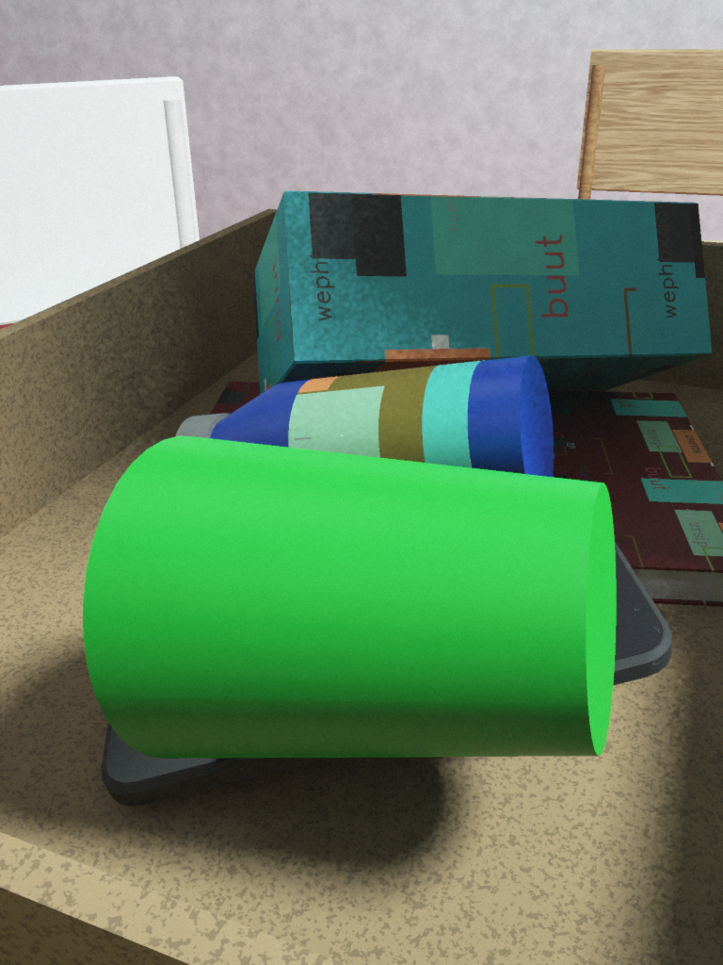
Prompt: Can you tell how far the box at pixel (479, 286) is from the camera? Use cm. Number only.
Response: 31.8

Prompt: At what distance from the camera does the cup at pixel (349, 607) appear? Use cm. Number only.
Response: 15.7

Prompt: Between the cup at pixel (349, 607) and the box at pixel (479, 286), how far is it? Use cm. Number only.
Response: 19.3

Prompt: Depth reading at point (396, 451)? Use cm. Number only.
Response: 25.2

Prompt: how much behind point (63, 802) is point (79, 595)
Use cm. Number only.
Response: 7.6

Prompt: distance camera point (560, 186)
Use cm. Number only.
Response: 335.8

